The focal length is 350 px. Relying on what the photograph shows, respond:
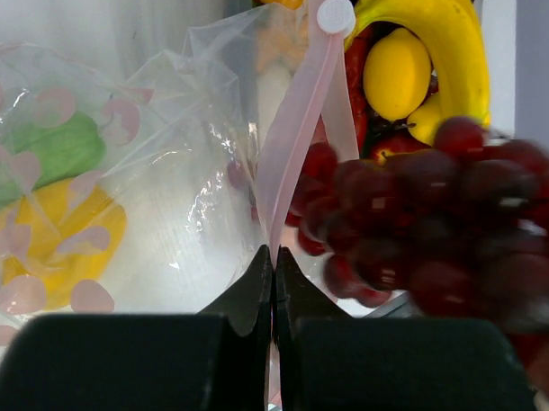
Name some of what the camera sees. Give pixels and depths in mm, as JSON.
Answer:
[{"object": "lemon", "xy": [397, 74], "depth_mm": 346}, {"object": "grapes", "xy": [424, 231], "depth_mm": 110}, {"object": "banana", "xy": [451, 33], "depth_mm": 300}]

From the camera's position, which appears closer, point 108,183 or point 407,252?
point 407,252

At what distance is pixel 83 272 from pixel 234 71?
22.4cm

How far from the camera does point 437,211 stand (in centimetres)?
11.1

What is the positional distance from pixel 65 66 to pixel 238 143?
0.504 feet

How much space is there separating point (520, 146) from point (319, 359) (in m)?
0.116

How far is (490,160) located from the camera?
0.107 meters

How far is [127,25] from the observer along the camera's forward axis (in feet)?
0.990

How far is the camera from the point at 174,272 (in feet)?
1.143

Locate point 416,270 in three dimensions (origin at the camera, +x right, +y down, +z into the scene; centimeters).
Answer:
(4.3, 2.0, 10.5)

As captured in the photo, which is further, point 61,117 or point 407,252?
point 61,117

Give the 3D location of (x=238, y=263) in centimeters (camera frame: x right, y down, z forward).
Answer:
(-3.8, 6.1, 36.5)

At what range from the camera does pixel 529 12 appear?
2.007 ft

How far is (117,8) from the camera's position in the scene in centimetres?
29.6

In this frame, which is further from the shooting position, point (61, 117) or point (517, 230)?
point (61, 117)

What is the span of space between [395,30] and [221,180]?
235 millimetres

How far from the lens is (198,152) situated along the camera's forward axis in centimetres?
33.4

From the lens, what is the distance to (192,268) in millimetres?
354
